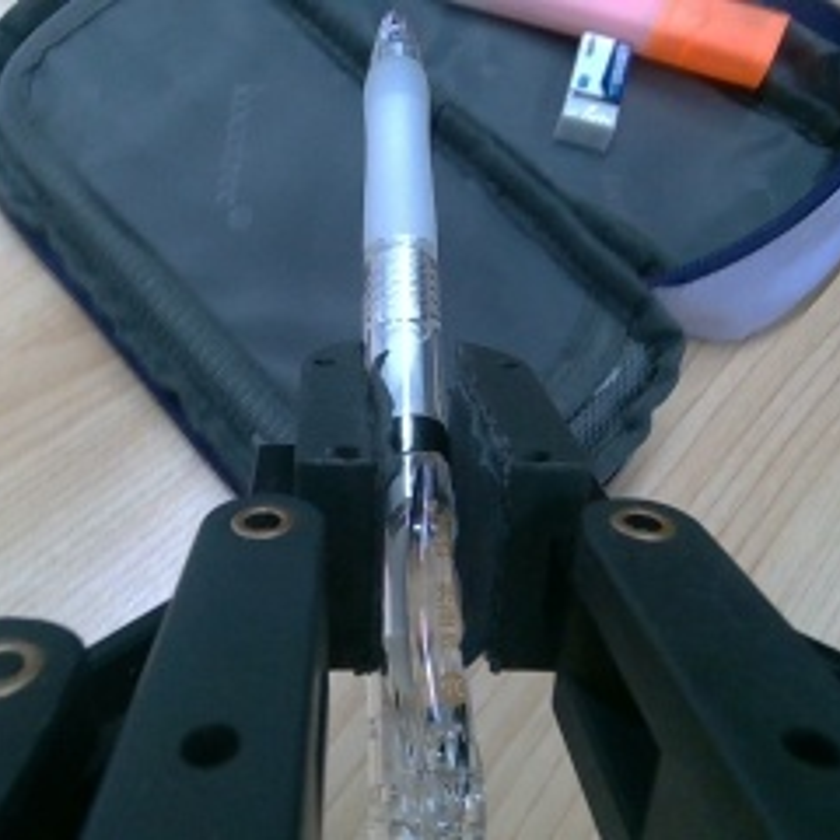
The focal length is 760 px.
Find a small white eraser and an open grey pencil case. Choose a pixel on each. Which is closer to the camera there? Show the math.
Small white eraser: at (589, 92), depth ≈ 24.5 cm
Open grey pencil case: at (197, 194), depth ≈ 20.2 cm
Depths: 20.2 < 24.5
Closer: open grey pencil case
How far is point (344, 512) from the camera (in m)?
0.084
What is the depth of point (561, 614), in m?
0.084
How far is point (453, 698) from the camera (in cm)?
8.4
